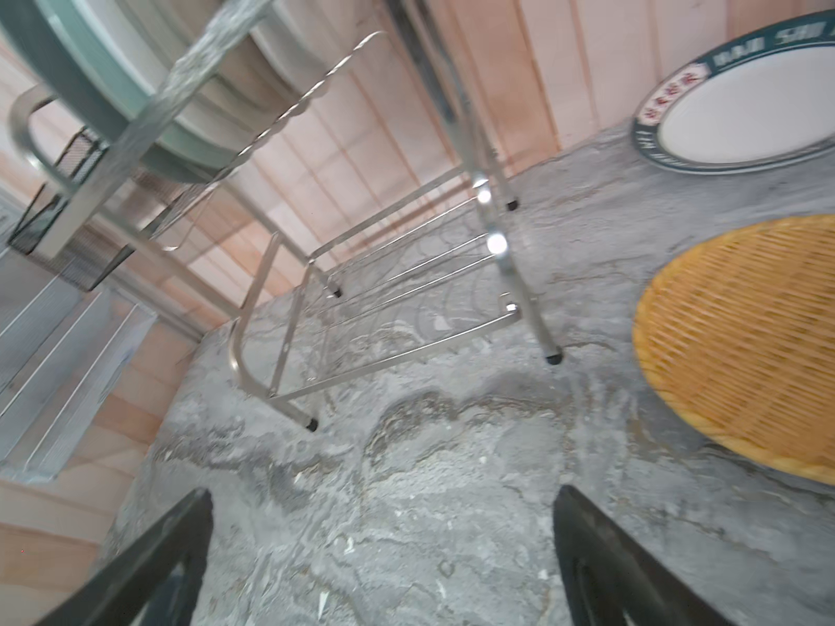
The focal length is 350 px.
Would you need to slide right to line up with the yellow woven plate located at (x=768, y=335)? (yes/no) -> yes
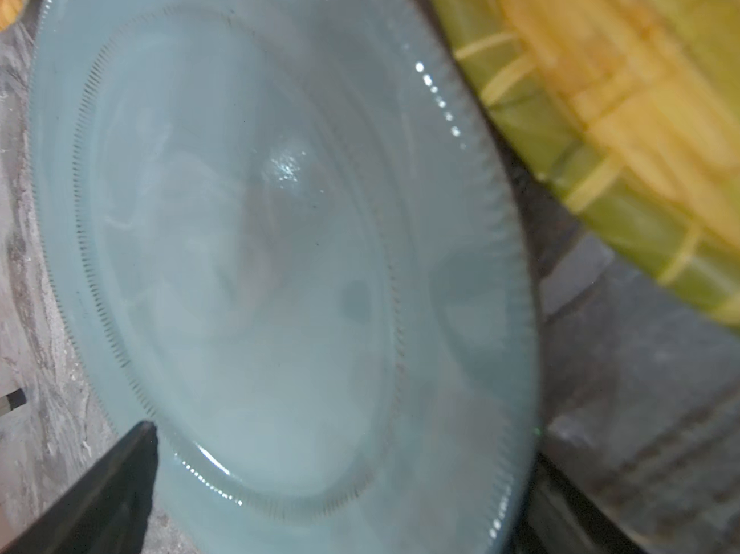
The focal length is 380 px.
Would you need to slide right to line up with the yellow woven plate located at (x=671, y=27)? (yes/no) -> yes
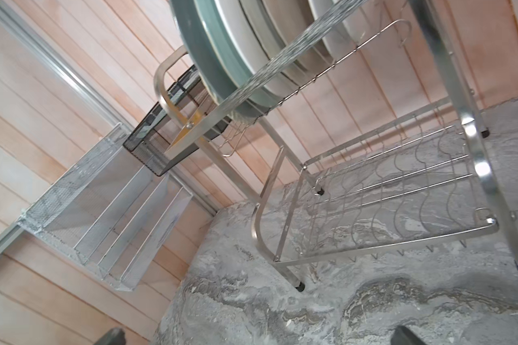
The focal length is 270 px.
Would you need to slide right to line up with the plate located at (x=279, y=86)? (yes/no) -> yes
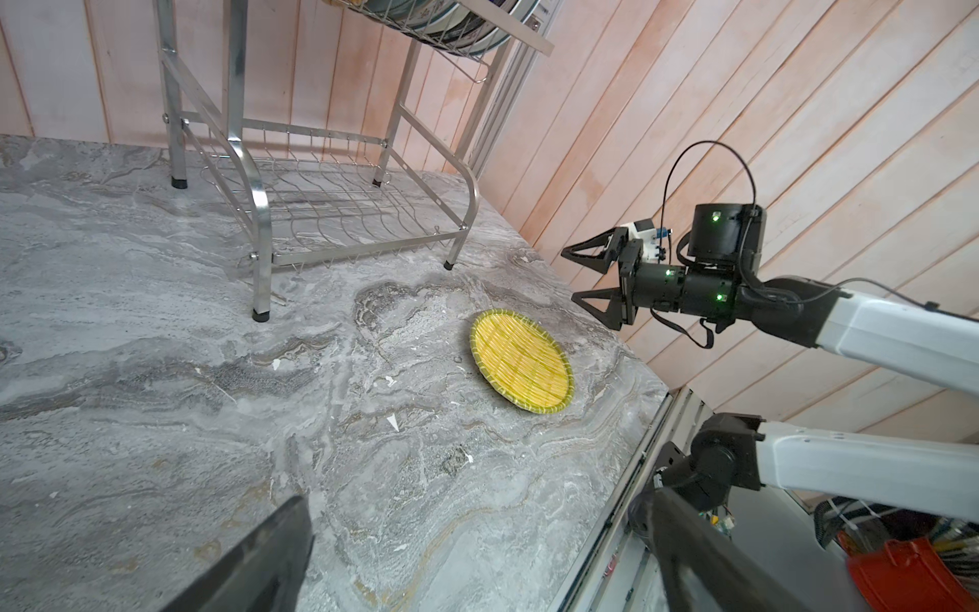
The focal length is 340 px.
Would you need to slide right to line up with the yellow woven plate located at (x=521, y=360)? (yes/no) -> yes
